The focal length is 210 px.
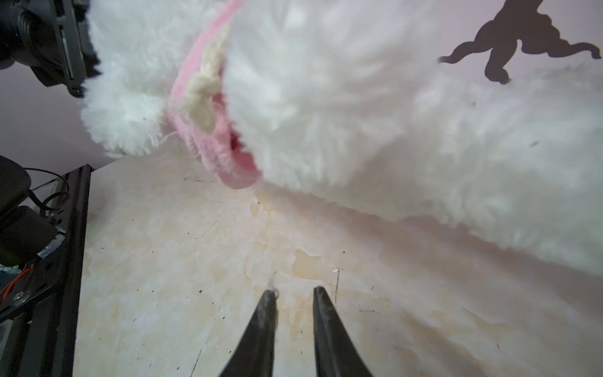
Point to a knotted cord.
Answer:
(201, 94)

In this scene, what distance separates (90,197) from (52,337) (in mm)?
279

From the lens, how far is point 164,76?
4.15 inches

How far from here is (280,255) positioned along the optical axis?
23.7 cm

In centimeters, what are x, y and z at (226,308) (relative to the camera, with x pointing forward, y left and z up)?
(20.6, 6.4, -11.8)

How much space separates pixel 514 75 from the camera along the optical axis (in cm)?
40.8

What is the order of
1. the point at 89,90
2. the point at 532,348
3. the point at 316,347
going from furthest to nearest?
1. the point at 532,348
2. the point at 89,90
3. the point at 316,347

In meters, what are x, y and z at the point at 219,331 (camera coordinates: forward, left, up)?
(0.192, 0.066, -0.130)

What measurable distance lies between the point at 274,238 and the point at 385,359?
0.482ft

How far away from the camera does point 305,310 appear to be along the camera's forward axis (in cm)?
19.0

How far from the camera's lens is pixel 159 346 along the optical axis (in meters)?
0.193

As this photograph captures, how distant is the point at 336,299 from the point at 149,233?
0.276m

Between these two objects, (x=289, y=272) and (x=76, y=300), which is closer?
(x=289, y=272)

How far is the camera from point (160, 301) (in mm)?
227

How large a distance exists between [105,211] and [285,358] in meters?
0.394

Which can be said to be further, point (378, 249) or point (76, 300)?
point (76, 300)

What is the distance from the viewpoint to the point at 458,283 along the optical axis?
0.181 meters

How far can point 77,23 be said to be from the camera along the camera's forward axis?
0.141m
